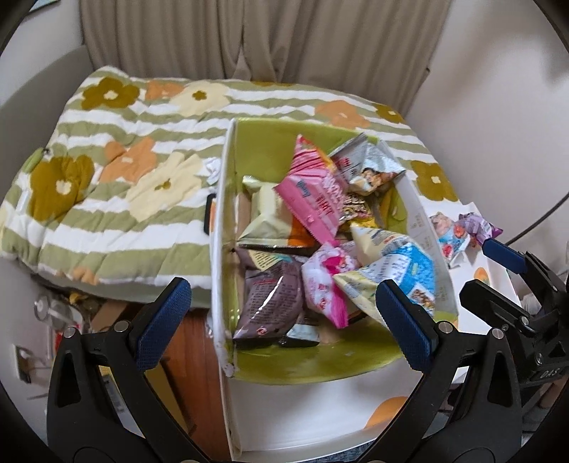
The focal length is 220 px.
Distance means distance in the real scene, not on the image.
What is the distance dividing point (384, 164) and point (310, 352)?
0.832 ft

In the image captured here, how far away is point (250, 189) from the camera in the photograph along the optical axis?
303 millimetres

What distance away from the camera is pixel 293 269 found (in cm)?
21.7

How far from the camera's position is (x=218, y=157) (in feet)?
1.97

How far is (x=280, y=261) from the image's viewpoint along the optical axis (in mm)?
221

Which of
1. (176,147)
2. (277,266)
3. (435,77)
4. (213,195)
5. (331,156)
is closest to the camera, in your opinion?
(277,266)

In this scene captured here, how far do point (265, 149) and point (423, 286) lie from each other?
252 mm

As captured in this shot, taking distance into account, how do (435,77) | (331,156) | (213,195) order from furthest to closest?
(435,77)
(213,195)
(331,156)

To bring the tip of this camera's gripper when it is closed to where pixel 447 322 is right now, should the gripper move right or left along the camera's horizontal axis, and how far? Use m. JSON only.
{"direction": "right", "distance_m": 0.069}

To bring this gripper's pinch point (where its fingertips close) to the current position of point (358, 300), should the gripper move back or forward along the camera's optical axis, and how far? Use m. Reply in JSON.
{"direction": "forward", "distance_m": 0.030}

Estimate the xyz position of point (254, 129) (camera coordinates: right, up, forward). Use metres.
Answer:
(-0.036, 0.118, 0.268)

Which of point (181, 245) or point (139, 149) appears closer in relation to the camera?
point (181, 245)

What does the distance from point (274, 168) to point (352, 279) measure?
0.681 feet

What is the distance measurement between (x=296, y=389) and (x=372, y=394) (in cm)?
10.3

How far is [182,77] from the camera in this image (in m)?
0.92

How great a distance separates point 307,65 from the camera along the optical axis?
37.60 inches

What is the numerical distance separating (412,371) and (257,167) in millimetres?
381

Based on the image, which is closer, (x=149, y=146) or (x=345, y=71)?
(x=149, y=146)

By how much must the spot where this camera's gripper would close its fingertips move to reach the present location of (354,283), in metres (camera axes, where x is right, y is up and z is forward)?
(0.059, -0.016, 0.036)

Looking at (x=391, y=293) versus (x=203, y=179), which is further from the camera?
(x=203, y=179)

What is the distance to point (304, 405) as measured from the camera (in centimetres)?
18.7

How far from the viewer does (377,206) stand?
311 mm

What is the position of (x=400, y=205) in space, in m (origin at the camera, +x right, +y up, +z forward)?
(0.163, 0.020, 0.270)

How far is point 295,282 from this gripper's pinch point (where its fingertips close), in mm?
83

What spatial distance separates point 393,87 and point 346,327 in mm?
1376

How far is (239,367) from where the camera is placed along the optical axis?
0.13m

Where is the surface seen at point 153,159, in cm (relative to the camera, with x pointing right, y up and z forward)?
(-39.2, 18.7, 56.8)
